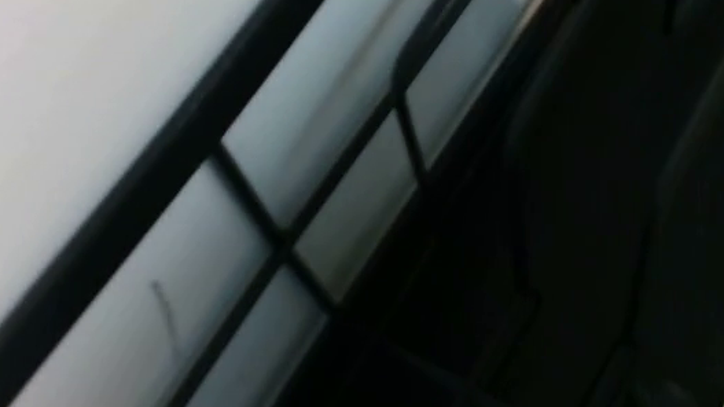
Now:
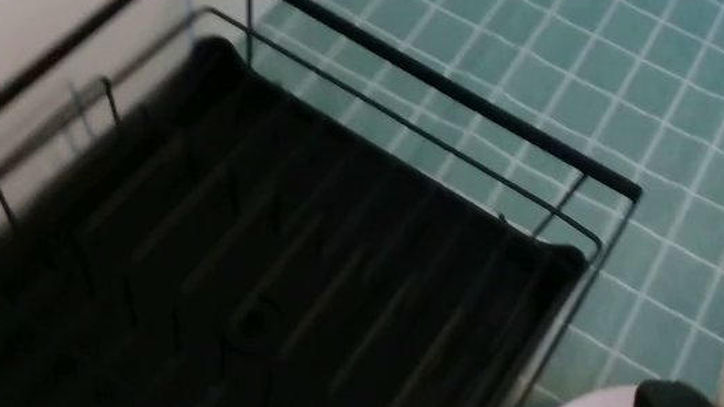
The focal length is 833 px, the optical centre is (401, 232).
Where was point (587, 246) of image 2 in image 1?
out of view
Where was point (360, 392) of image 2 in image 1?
out of view
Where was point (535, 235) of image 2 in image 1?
out of view
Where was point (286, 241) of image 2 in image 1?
out of view
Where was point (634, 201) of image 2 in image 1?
out of view
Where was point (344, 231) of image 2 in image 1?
out of view
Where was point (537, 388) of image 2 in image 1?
out of view
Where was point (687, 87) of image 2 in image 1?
out of view
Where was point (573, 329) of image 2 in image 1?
out of view
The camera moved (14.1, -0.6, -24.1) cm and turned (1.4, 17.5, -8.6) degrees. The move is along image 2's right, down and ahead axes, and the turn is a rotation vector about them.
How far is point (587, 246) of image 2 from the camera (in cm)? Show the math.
In image 1: out of view, so can't triangulate
Depth: about 56.0 cm
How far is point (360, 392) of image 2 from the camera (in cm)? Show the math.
In image 1: out of view, so can't triangulate
Depth: about 48.5 cm
